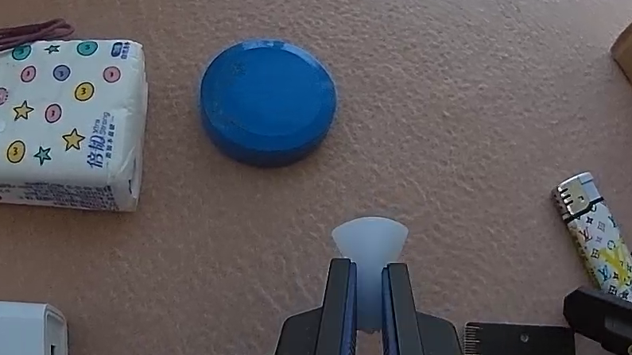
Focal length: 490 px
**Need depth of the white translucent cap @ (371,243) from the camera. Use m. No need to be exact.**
0.13m.

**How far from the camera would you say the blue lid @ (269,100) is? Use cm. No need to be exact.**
17cm.

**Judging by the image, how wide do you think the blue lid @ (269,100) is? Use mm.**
49mm.

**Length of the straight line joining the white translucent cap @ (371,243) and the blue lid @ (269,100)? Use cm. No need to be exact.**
7cm.

